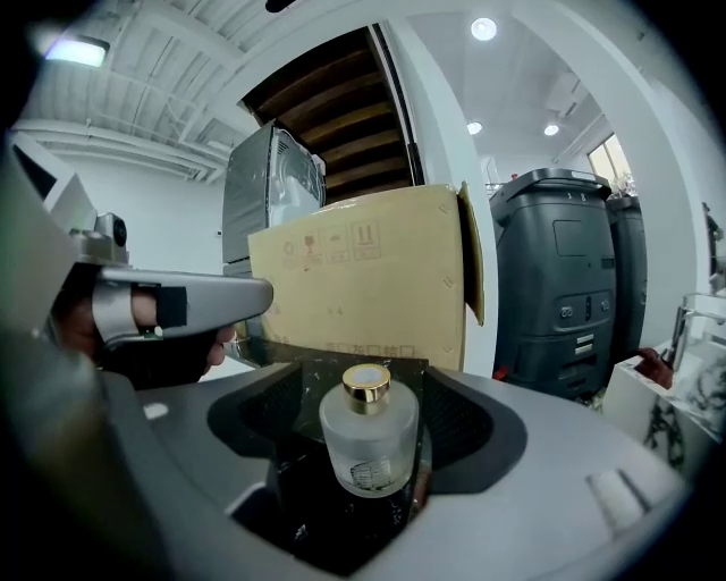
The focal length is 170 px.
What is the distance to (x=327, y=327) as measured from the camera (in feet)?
1.212

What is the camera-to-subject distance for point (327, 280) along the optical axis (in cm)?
34.6

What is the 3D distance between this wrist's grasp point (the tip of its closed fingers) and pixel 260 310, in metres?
0.072

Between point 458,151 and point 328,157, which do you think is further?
point 328,157

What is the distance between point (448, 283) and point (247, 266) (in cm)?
93.7

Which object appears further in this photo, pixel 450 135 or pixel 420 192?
pixel 450 135

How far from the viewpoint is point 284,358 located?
342 millimetres

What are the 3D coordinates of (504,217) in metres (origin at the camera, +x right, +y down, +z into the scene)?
(0.526, -0.252, 0.521)

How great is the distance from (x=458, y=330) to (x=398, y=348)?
0.120 metres

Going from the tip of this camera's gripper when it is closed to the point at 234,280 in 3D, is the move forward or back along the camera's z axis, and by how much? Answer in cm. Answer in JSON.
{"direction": "back", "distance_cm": 2.1}

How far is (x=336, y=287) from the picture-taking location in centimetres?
34.2

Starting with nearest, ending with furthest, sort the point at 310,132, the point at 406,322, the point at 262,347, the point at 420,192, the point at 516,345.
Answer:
the point at 420,192 < the point at 406,322 < the point at 262,347 < the point at 516,345 < the point at 310,132

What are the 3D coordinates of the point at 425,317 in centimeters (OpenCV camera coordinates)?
(11.1, 6.0, 29.9)

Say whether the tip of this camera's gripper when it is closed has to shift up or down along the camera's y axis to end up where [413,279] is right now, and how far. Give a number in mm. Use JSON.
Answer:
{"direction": "up", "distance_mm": 61}

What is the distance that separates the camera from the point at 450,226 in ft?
0.852

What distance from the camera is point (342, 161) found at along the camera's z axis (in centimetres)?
155.3

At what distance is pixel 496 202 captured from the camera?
55.5 centimetres

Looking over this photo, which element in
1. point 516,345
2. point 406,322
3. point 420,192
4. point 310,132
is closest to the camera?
point 420,192

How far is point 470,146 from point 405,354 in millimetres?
601

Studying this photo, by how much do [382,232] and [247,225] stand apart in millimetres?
853

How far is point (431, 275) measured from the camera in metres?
0.283

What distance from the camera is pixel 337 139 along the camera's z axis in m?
1.371

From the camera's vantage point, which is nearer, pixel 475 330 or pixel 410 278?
pixel 410 278

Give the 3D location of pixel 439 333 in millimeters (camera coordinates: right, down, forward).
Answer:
(138, 91, 296)

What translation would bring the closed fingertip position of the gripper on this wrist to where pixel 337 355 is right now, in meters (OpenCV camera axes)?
(-0.049, 0.094, 0.227)

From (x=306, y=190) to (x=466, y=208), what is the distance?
1004mm

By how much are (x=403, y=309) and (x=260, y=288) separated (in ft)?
0.827
